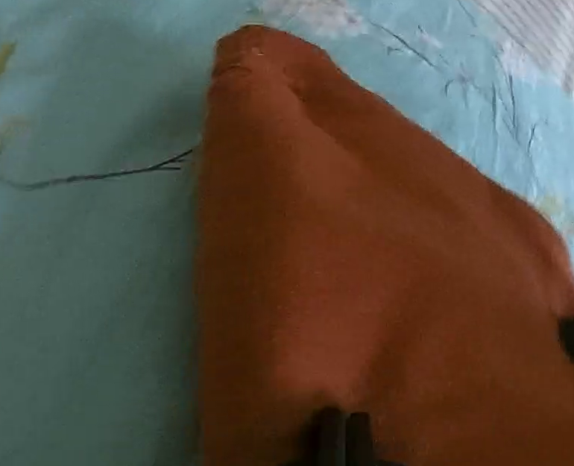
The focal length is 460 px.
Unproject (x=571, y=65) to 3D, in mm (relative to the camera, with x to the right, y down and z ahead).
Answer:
(312, -206, 431)

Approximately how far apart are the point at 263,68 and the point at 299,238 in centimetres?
7.4

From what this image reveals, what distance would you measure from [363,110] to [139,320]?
4.79 inches

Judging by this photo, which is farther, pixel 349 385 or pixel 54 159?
pixel 54 159

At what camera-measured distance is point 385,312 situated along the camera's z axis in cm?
13.7

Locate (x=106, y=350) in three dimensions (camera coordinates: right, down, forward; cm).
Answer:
(-5.3, 3.2, 12.3)

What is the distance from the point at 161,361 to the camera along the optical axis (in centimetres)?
12.8

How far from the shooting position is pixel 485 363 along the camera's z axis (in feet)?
0.481

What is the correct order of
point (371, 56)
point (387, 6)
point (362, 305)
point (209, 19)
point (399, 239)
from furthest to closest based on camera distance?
1. point (387, 6)
2. point (371, 56)
3. point (209, 19)
4. point (399, 239)
5. point (362, 305)

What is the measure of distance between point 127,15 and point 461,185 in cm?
18.7

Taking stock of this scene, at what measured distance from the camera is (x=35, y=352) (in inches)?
4.45

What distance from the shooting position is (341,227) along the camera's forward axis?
0.464 ft

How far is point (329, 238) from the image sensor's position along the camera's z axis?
5.36 inches

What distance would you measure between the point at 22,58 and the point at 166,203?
102mm

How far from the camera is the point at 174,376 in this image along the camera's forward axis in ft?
0.420

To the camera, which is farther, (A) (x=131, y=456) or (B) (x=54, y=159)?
(B) (x=54, y=159)

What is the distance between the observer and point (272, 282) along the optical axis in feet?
0.394

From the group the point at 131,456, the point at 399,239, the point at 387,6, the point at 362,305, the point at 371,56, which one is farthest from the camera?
the point at 387,6

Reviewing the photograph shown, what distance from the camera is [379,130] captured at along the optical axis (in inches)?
7.41

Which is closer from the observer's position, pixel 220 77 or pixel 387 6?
pixel 220 77

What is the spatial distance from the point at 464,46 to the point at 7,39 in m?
0.350

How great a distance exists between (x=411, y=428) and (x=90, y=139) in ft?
0.495

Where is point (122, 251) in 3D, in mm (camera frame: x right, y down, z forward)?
(-54, 5, 144)
